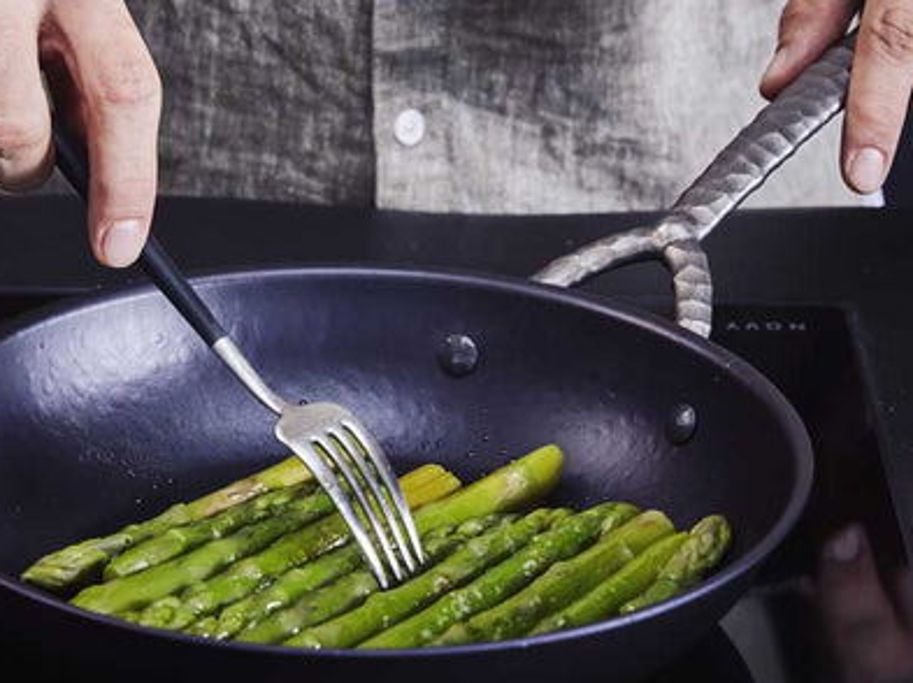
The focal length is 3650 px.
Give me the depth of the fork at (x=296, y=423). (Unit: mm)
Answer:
1116
